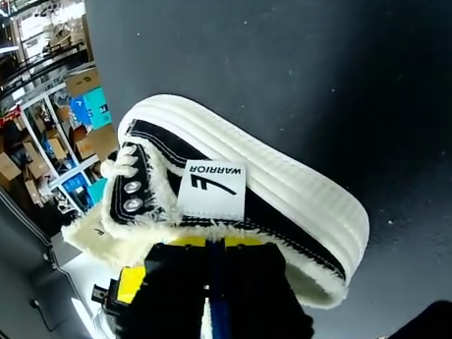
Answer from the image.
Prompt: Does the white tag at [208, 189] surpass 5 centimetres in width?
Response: nope

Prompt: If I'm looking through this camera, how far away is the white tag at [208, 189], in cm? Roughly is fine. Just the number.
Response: 11

